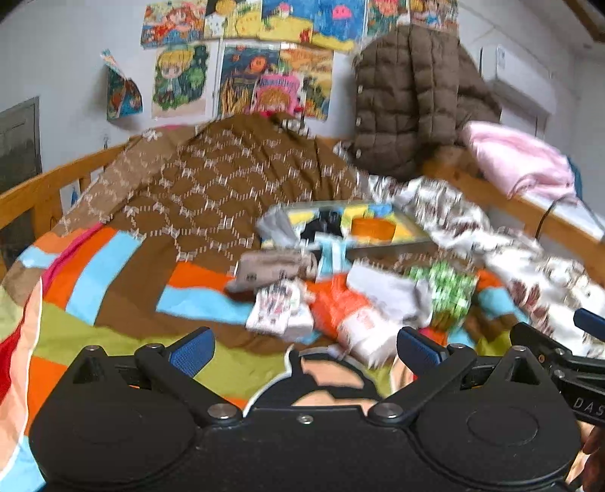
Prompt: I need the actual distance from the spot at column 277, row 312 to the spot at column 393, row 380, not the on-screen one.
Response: Somewhere around 7.2 in.

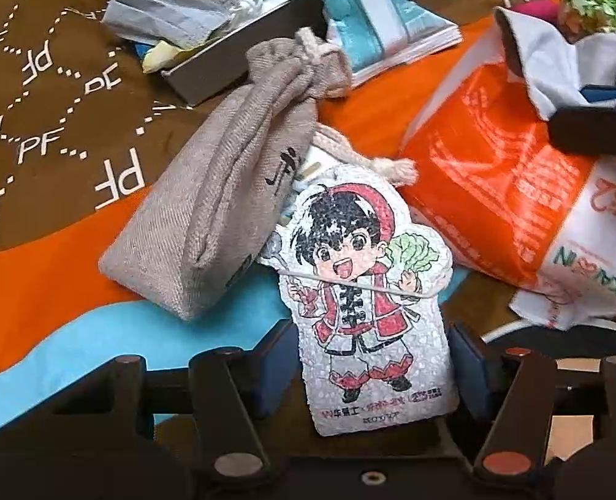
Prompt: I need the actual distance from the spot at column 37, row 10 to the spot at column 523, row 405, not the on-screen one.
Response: Somewhere around 17.6 in.

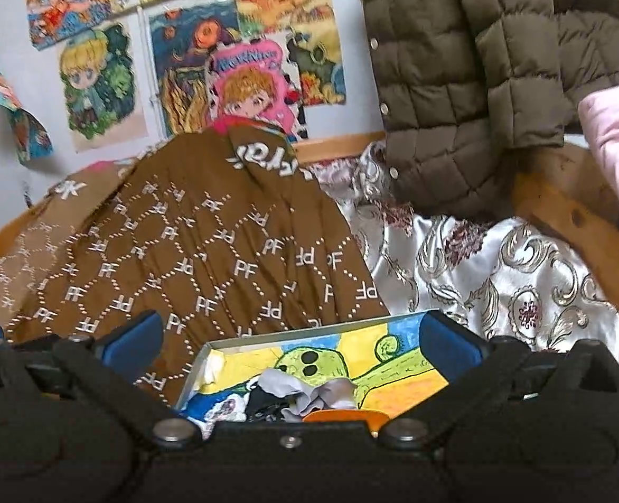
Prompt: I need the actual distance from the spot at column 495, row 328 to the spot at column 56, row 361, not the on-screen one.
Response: Somewhere around 21.4 in.

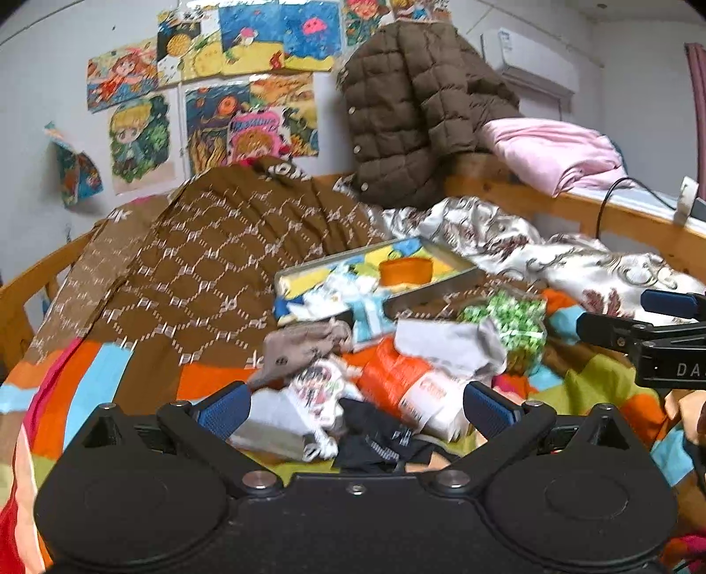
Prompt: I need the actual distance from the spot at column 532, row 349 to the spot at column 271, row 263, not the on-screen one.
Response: Somewhere around 22.3 in.

